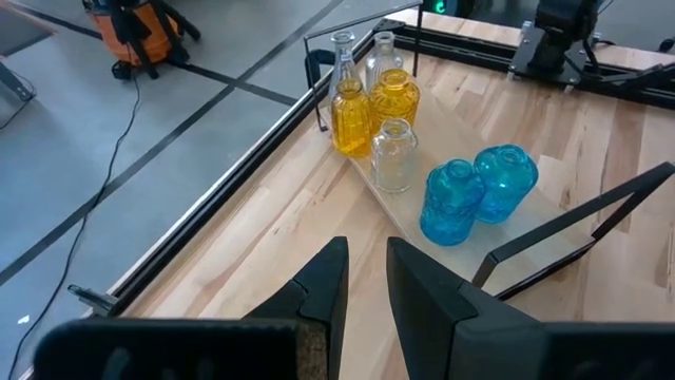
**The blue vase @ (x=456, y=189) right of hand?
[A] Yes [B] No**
A

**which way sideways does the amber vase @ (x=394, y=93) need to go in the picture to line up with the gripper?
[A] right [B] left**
B

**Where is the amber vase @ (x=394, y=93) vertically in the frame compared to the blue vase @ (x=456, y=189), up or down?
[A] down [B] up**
B

